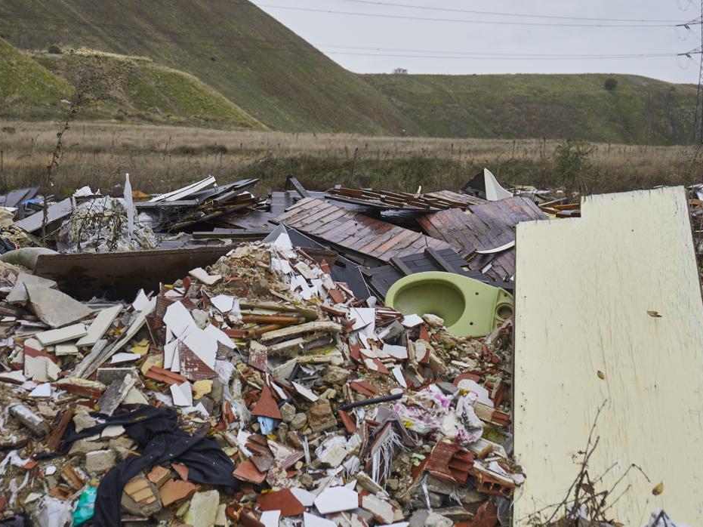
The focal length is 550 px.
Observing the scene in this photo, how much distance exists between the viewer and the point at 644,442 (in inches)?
133

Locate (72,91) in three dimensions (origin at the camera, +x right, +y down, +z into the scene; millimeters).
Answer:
(-16369, -10067, 32413)

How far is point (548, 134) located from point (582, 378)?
185 feet

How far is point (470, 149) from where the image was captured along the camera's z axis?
828 inches

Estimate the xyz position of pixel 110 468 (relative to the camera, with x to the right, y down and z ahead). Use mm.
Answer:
(-1323, 1126, 3035)

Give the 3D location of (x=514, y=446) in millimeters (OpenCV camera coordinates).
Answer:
(1026, 1152, 3447)

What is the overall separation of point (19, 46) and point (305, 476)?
46496mm

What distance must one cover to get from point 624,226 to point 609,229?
0.12 meters

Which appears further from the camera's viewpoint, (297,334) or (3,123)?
(3,123)

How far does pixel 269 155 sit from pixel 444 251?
36.0ft

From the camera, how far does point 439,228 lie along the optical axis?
739 cm

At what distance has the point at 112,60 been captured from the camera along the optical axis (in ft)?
87.5

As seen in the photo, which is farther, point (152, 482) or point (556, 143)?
point (556, 143)

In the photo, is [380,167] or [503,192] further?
[380,167]

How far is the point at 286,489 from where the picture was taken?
3135 millimetres

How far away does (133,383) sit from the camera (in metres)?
3.52

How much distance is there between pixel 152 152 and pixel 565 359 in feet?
54.5

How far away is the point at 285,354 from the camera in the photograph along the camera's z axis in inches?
160

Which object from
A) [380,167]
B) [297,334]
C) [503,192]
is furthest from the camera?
[380,167]

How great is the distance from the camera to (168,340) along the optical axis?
3930 millimetres

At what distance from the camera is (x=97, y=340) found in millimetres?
3961

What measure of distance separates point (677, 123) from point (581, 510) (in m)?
66.0

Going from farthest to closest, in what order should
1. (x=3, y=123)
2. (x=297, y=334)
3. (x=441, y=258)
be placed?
(x=3, y=123) > (x=441, y=258) > (x=297, y=334)
